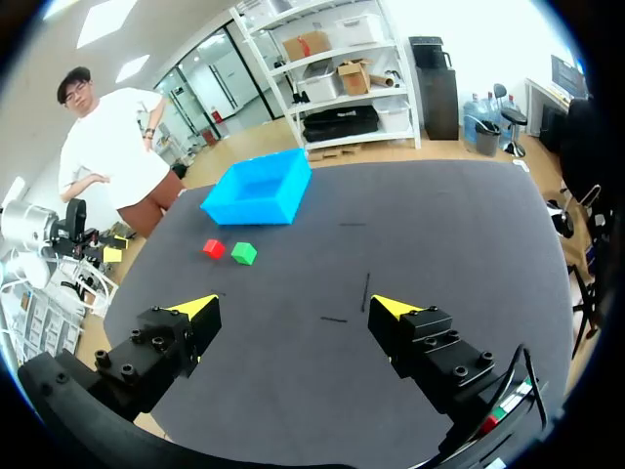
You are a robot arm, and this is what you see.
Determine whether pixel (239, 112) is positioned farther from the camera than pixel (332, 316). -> Yes.
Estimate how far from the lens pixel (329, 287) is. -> 11.4in.
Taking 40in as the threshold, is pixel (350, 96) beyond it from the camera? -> Yes.
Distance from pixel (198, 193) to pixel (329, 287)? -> 24.9in.
